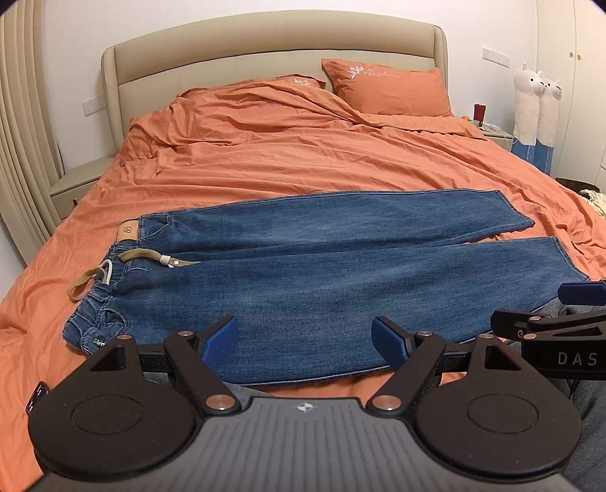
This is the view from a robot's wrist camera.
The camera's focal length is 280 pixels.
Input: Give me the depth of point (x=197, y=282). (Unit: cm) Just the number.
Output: 39.0
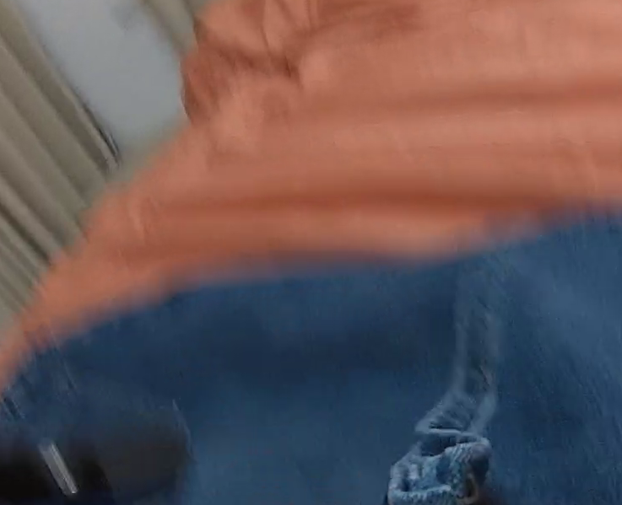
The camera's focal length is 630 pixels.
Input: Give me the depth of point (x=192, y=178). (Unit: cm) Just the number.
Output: 60.7
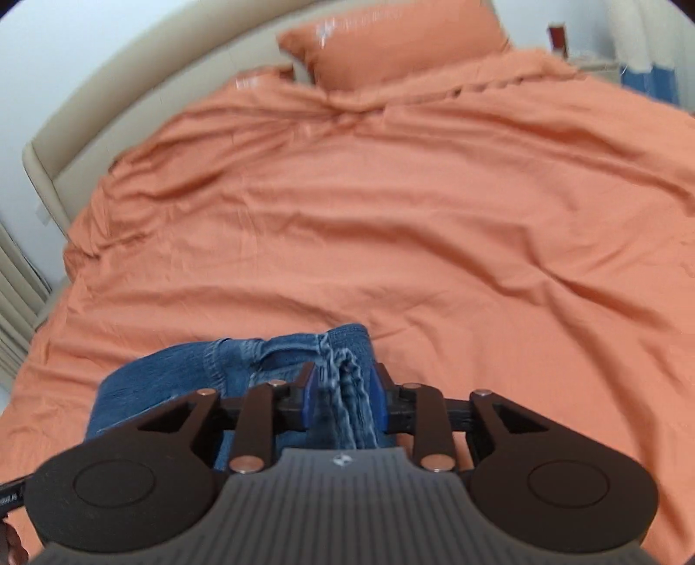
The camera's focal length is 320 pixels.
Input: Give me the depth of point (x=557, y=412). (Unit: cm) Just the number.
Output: 15.2
